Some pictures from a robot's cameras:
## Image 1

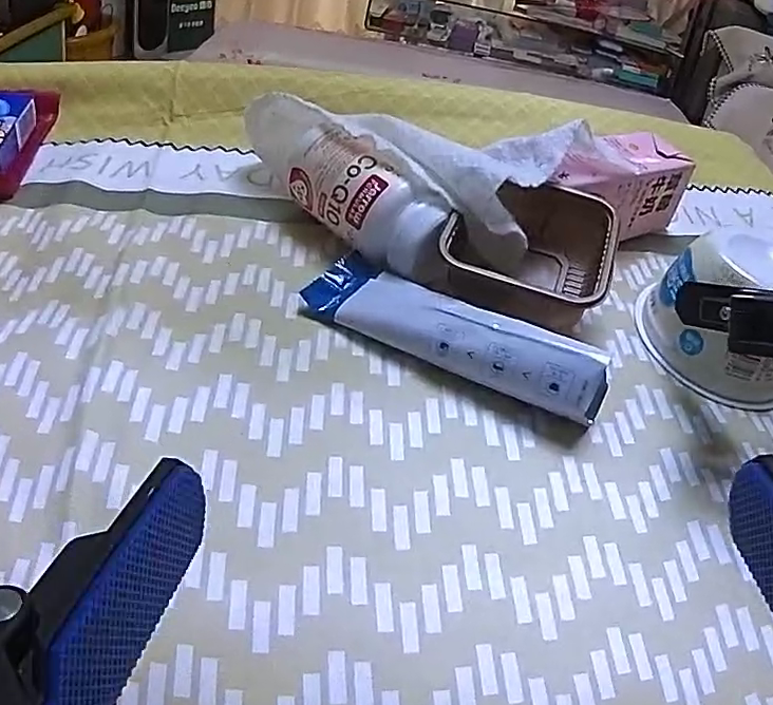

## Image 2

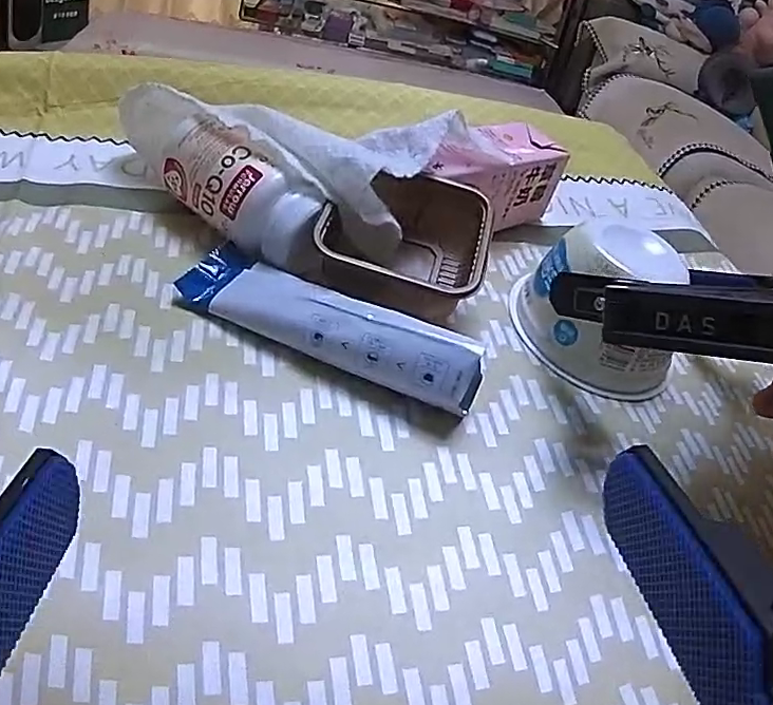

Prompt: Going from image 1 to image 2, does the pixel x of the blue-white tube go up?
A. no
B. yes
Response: A.

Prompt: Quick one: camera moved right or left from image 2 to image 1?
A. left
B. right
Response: A.

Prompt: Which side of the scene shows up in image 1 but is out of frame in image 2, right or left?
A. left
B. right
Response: A.

